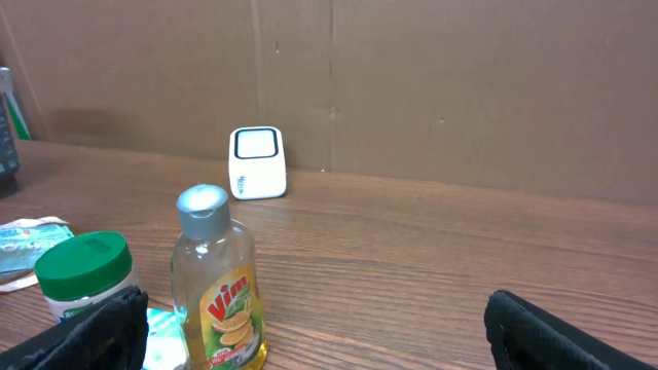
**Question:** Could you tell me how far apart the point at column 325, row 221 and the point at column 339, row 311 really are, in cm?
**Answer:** 17.4

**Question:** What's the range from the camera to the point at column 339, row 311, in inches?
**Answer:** 13.2

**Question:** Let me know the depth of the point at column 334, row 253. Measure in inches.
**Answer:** 16.7

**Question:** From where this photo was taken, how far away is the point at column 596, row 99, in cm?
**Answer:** 48.9

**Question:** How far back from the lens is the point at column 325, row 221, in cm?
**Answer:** 49.3

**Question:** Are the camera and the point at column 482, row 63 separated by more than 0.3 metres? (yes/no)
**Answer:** Yes.

